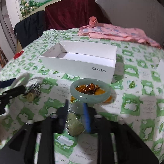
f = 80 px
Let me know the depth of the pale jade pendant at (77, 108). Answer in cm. Looks like 13.0 cm.
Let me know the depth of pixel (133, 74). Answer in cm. Looks like 16.4 cm.
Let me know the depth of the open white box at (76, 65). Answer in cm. Looks like 15.1 cm.
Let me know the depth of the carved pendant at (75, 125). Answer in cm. Looks like 10.6 cm.
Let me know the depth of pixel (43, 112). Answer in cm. Looks like 12.7 cm.
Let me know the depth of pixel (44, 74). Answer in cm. Looks like 19.6 cm.
